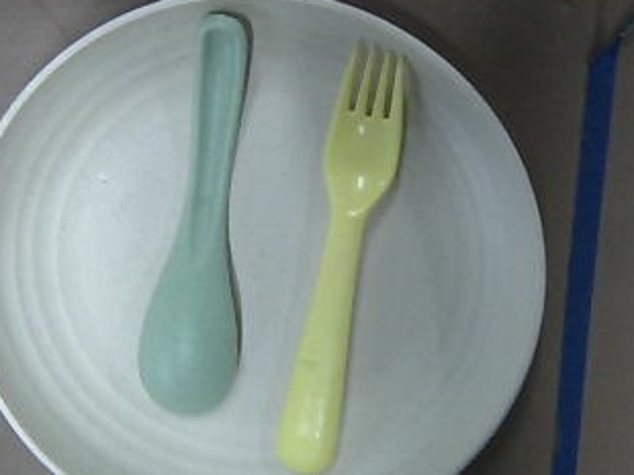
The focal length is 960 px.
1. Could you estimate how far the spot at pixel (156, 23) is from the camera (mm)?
About 317 mm from the camera.
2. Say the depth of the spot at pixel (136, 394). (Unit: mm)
Approximately 372 mm.
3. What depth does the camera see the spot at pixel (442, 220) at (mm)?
Maybe 354 mm.
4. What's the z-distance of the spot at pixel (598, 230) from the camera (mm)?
Around 356 mm.
